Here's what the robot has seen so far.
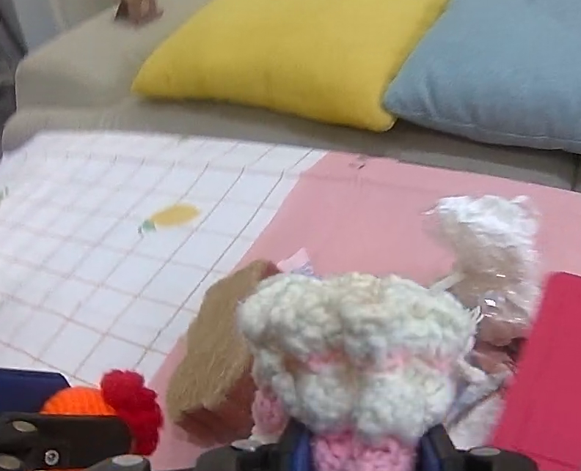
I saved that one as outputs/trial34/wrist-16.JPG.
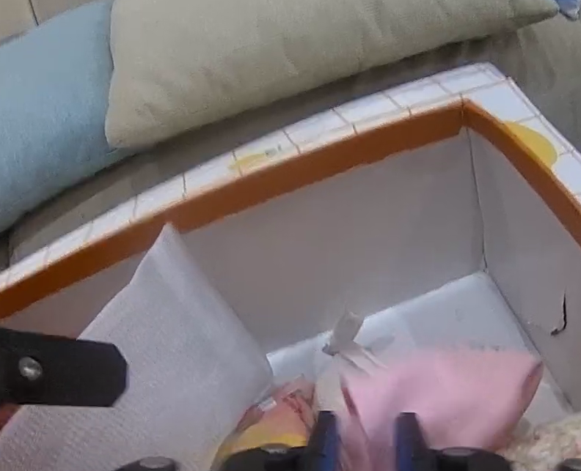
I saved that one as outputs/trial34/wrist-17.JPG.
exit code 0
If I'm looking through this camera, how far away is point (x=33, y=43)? 647 millimetres
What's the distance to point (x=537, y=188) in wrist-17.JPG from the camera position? 195 millimetres
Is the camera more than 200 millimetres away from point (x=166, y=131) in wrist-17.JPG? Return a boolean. True
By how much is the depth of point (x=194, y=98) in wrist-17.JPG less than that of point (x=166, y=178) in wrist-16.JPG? 160 millimetres
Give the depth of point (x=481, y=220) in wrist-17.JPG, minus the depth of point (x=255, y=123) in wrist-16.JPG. -447 millimetres
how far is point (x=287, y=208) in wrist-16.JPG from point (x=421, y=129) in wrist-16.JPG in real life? 207 millimetres
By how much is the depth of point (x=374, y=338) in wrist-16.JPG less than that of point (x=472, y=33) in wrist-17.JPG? 380 millimetres
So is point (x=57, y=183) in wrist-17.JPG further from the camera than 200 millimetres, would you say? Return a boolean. True
